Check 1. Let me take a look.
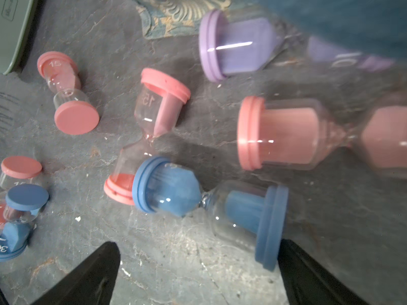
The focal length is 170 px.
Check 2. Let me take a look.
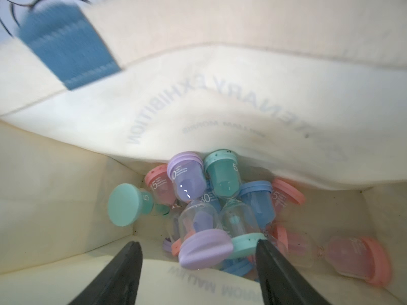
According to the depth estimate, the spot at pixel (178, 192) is 0.177 meters from the camera.
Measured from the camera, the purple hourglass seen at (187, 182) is 0.176 meters away.
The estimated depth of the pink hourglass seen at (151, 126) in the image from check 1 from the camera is 0.137 meters.
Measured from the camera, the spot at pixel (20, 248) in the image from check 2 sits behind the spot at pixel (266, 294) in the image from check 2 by 0.048 meters.
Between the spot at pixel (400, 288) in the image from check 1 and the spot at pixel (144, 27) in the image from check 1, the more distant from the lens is the spot at pixel (144, 27) in the image from check 1.
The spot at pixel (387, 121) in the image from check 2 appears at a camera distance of 0.085 meters.
